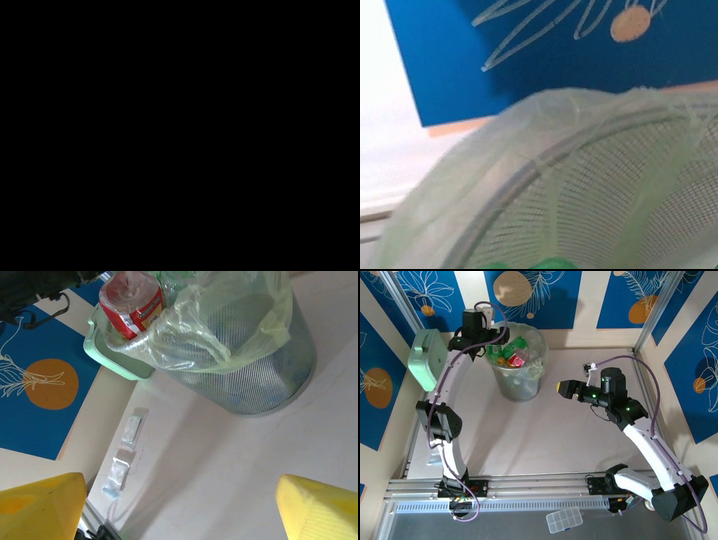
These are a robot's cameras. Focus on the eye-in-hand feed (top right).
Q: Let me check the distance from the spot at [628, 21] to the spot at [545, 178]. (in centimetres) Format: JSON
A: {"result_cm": 20.2}
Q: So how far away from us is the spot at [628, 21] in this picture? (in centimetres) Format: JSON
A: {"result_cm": 33.3}
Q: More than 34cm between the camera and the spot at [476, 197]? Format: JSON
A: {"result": false}
